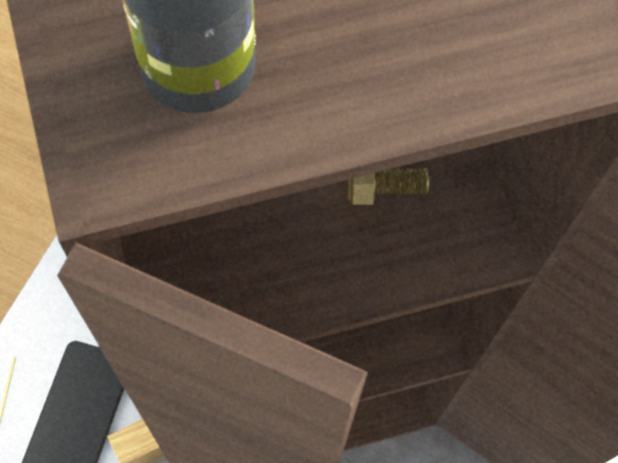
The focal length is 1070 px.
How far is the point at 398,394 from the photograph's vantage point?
1.03 m

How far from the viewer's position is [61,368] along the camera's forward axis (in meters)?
1.03

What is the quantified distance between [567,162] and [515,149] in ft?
0.24

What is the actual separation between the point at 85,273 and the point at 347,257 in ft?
0.84

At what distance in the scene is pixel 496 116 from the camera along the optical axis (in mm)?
410

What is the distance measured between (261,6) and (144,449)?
629 mm

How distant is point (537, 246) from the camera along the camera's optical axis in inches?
23.67

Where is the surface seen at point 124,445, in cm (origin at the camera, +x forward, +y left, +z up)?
(97.0, 16.8, -19.5)

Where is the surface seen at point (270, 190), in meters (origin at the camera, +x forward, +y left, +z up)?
(0.399, 0.014, 0.015)

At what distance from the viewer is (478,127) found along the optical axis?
0.41 meters

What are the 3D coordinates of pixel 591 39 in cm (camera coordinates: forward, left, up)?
(42.3, -11.1, 7.5)

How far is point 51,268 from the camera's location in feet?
3.54

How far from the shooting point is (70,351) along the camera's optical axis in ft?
3.41

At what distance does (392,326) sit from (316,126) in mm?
442

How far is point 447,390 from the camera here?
3.033 feet

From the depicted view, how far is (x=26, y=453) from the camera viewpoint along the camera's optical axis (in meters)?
1.00

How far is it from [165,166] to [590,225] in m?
0.24
